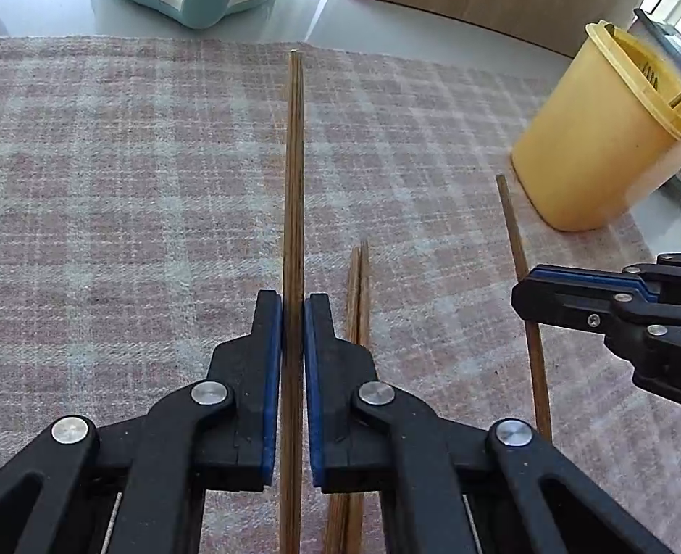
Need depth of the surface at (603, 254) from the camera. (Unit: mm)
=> 349 mm
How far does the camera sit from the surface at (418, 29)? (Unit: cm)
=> 41.8 cm
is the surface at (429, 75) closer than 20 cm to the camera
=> no
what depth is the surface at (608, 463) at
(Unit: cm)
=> 24.9 cm
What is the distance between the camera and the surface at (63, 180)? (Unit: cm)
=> 19.6 cm
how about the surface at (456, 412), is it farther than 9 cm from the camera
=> yes
